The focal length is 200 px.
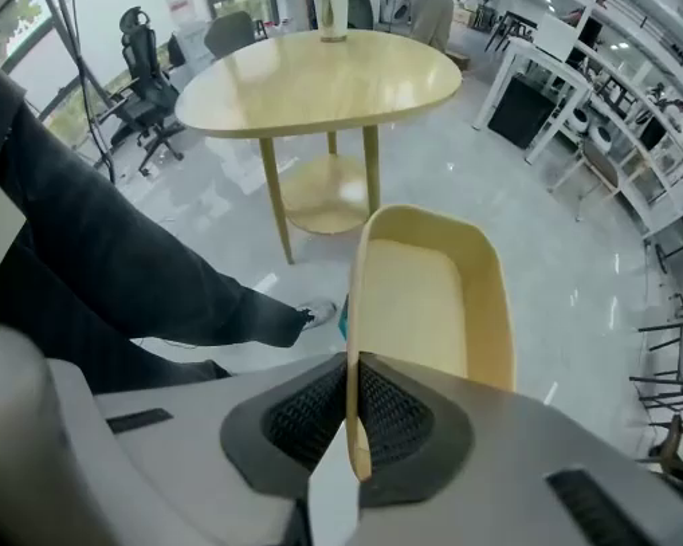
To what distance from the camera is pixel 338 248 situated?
91.2cm

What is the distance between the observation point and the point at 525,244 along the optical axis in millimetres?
868

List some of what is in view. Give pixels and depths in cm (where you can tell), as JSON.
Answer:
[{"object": "paper cup", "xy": [330, 2]}, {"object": "round wooden table", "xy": [322, 79], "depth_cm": 23.6}]

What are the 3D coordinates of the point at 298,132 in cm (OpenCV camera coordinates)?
(-5.6, -17.3, 21.3)

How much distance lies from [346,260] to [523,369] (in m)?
0.98

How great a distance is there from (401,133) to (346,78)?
3.983 ft

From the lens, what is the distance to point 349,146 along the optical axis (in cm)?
112.6

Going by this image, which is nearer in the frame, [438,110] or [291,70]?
[291,70]

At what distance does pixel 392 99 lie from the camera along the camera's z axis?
208 millimetres

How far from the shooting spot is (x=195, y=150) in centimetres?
124.8

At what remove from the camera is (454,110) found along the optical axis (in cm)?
126.8

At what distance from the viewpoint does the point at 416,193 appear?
992 mm

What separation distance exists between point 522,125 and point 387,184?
4.267 feet

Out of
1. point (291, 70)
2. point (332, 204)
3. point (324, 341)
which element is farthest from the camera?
point (324, 341)

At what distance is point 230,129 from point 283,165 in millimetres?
1026

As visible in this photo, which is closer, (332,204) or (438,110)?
(332,204)

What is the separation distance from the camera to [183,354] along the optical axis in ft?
2.58

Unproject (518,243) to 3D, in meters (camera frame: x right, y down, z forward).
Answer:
(0.973, -0.142, 0.872)
